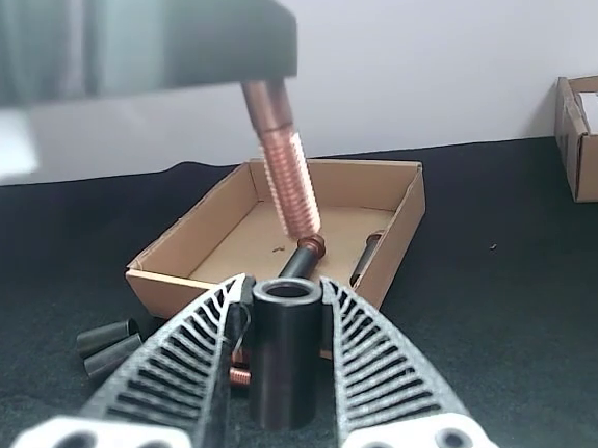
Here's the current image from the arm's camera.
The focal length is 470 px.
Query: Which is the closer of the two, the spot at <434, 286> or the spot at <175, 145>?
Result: the spot at <434, 286>
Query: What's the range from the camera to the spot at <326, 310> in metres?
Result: 0.122 m
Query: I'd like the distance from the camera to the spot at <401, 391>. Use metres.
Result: 0.090 m
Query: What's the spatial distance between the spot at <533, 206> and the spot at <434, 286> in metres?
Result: 0.106 m
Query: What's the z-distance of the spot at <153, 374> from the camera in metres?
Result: 0.093 m
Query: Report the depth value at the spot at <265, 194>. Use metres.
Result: 0.419 m
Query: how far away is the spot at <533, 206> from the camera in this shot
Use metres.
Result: 0.343 m
